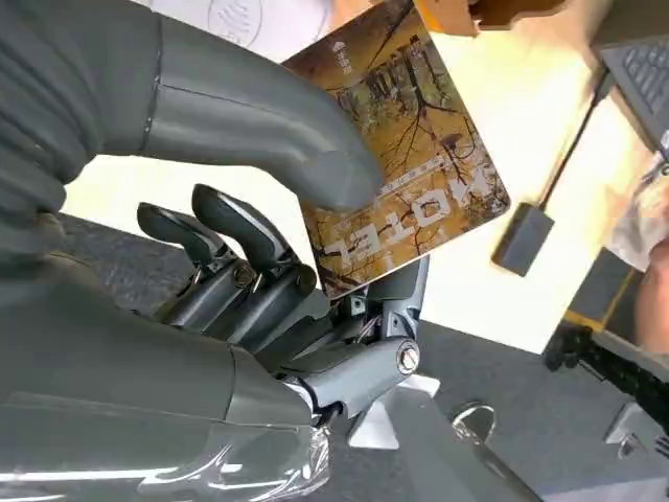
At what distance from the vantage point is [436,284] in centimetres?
44.1

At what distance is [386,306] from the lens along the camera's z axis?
0.132 meters

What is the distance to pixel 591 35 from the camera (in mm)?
403

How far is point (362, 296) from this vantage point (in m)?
0.134

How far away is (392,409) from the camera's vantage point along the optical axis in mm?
1642

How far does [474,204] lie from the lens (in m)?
0.111

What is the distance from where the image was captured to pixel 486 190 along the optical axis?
0.358 feet

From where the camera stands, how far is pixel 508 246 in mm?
451
